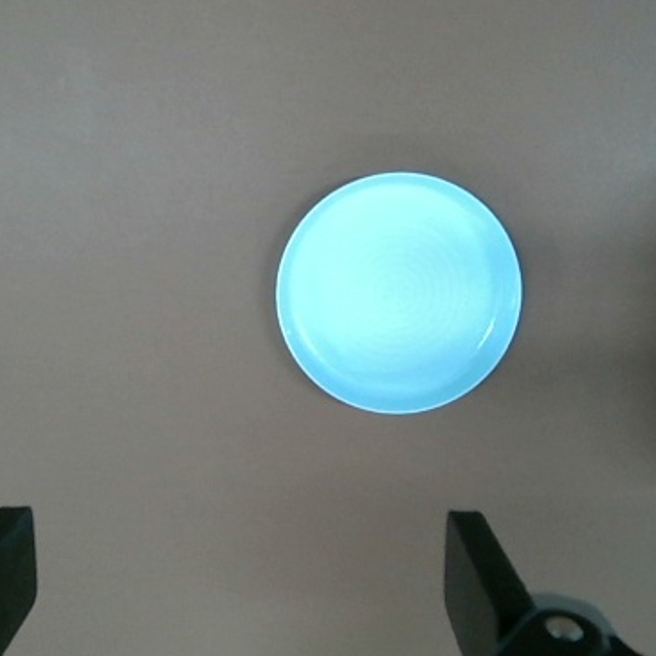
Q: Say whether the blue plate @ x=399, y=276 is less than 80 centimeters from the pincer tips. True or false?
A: true
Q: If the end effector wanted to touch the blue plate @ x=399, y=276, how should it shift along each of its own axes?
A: right: 9.9 centimeters, up: 3.6 centimeters, forward: 37.8 centimeters
